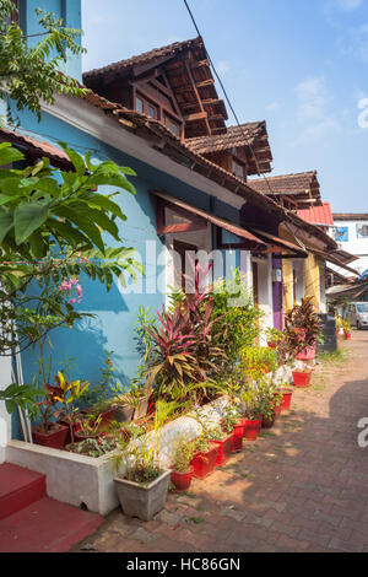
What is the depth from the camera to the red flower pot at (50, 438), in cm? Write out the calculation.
Edge pixels: (32, 436), (67, 436)
Physical size across the line of sight ≈ 34.1 cm
Size in the image = 67 - 32 = 35 px
Focal length ≈ 390 px
Depth = focal length * physical size / size in the image = 390 * 34.1 / 35 = 380.0 cm
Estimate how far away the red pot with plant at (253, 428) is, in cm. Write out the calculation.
Edge pixels: (252, 419), (252, 440)
Physical size across the line of sight ≈ 28.2 cm
Size in the image = 440 - 419 = 21 px
Depth = focal length * physical size / size in the image = 390 * 28.2 / 21 = 523.7 cm
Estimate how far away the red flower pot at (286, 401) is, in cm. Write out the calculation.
Edge pixels: (286, 389), (286, 410)
Physical size across the line of sight ≈ 33.5 cm
Size in the image = 410 - 389 = 21 px
Depth = focal length * physical size / size in the image = 390 * 33.5 / 21 = 622.1 cm
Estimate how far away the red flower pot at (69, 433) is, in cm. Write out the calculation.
Edge pixels: (66, 419), (66, 444)
Physical size across the line of sight ≈ 25.3 cm
Size in the image = 444 - 419 = 25 px
Depth = focal length * physical size / size in the image = 390 * 25.3 / 25 = 394.7 cm
